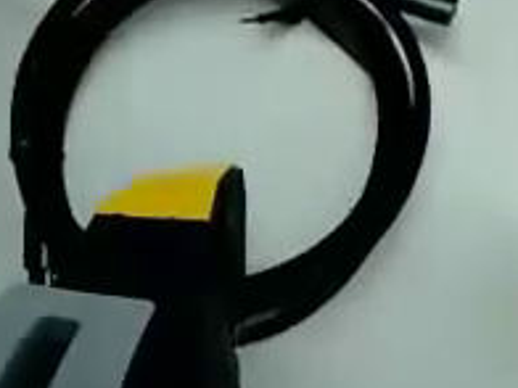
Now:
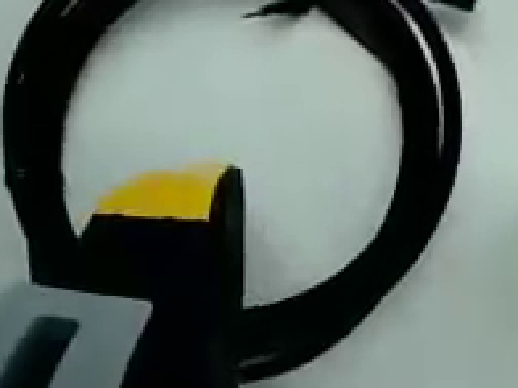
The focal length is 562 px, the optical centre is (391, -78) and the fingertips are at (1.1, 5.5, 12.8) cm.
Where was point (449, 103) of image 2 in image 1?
[421, 108]
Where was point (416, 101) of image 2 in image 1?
[391, 105]
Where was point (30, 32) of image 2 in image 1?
[41, 30]
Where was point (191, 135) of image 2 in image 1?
[187, 131]
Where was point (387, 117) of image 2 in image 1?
[366, 119]
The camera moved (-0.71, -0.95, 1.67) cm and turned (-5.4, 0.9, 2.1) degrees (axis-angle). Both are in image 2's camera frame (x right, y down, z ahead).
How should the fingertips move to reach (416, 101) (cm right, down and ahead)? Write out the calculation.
Match in image 1: (391, 105)
Lens distortion: small
Corrected for the turn = (391, 105) rotated by (5.4, -0.9, -2.1) degrees = (388, 48)
Shift in y = 48 - 101 = -53 px
Pixels from centre = 48 - (-78) = 126 px
Depth = (focal length * move down - pixels from centre * move ahead) / shift = (562 * (-0.95) - 126 * 1.67) / (-53) = (-533.9 - 210.42) / (-53) = -744.32 / (-53) = 14.0 cm
Right of the camera = (x - centre x) * depth / focal length = (416 - 391) * 14.0 / 562 = 0.6 cm
Down from the camera = (y - centre y) * depth / focal length = (101 - (-78)) * 14.0 / 562 = 4.5 cm
From the fingertips = (right, down, depth) - fingertips = (0.6, 4.5, 14.0) - (1.1, 5.5, 12.8) = (-0.5, -1.0, 1.2) cm
Between the fingers? maybe
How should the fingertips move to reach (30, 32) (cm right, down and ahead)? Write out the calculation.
Match in image 1: (41, 30)
Lens distortion: large, but it mostly cancels out here
Corrected for the turn = (41, 30) rotated by (5.4, -0.9, -2.1) degrees = (37, -11)
Shift in y = -11 - 32 = -43 px
Pixels from centre = -11 - (-78) = 67 px
Depth = (focal length * move down - pixels from centre * move ahead) / shift = (562 * (-0.95) - 67 * 1.67) / (-43) = (-533.9 - 111.89) / (-43) = -645.79 / (-43) = 15.0 cm
Right of the camera ~ -11.6 cm
Down from the camera ~ 3.5 cm
From the fingertips = (right, down, depth) - fingertips = (-11.6, 3.5, 15.0) - (1.1, 5.5, 12.8) = (-12.7, -2.0, 2.2) cm
Between the fingers? no
